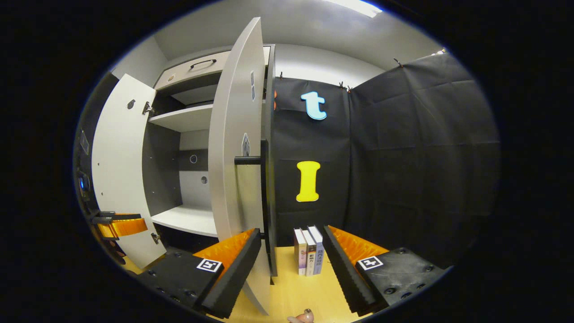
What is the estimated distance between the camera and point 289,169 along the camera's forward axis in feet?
3.535

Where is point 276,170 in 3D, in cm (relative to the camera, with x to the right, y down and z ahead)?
(-8.5, 4.7, 105.8)

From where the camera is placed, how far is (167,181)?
51.3cm

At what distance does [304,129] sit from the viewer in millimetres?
1097

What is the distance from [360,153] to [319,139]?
1.228ft

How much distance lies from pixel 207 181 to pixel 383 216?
1.130 m

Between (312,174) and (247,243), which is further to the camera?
(312,174)

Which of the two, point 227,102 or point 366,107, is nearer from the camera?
point 227,102

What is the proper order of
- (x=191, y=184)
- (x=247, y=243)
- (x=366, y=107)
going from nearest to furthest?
1. (x=247, y=243)
2. (x=191, y=184)
3. (x=366, y=107)

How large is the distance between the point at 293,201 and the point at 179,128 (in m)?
0.959

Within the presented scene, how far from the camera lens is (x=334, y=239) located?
10.7 centimetres

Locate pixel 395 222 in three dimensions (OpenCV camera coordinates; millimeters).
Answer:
(704, 427, 667)

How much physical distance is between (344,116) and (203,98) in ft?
3.678

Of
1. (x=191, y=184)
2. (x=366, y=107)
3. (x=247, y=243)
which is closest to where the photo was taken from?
(x=247, y=243)

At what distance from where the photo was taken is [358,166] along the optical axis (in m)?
1.102

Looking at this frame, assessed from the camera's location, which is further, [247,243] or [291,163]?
[291,163]

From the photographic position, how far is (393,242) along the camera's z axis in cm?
62.6

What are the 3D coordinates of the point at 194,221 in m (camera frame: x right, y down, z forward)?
(-0.372, 0.255, 0.443)

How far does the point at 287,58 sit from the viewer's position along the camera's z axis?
1137mm

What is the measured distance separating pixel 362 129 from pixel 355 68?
44.97 inches

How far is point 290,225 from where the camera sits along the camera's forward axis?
1.096 metres

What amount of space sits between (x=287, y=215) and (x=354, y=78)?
1.813m

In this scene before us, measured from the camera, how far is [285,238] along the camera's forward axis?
42.81 inches
